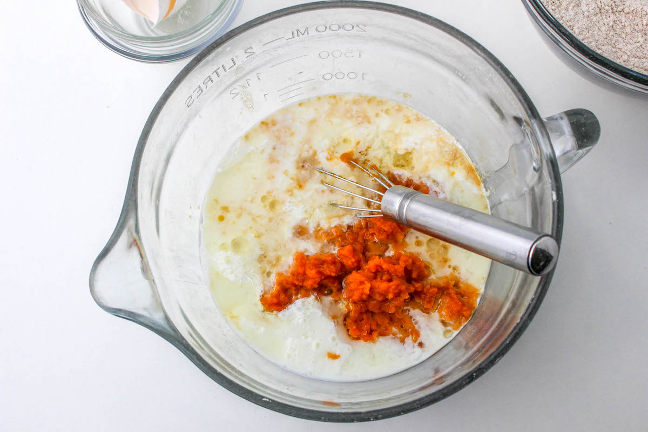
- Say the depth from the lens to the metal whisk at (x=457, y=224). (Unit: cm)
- 36.3 centimetres
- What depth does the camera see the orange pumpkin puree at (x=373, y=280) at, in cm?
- 42.4 centimetres
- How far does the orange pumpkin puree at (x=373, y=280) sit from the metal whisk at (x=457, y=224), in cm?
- 7.8 centimetres
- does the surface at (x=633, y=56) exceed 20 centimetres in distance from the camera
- yes
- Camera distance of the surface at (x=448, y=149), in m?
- 0.470 metres
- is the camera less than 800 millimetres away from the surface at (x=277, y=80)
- yes
